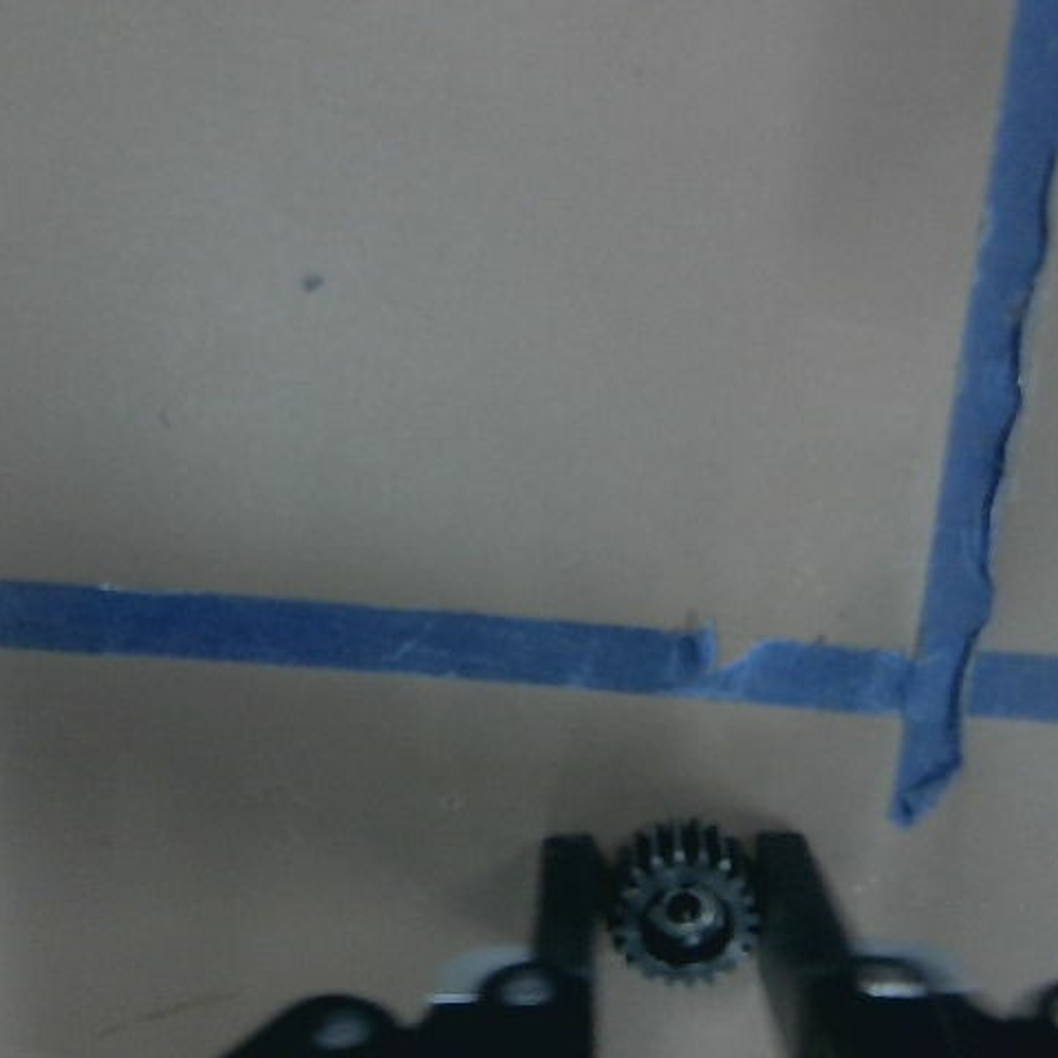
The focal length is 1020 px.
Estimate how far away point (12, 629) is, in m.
0.147
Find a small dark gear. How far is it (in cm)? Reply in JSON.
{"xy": [704, 935], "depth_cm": 12.8}
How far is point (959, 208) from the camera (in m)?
0.135
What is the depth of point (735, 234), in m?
0.136
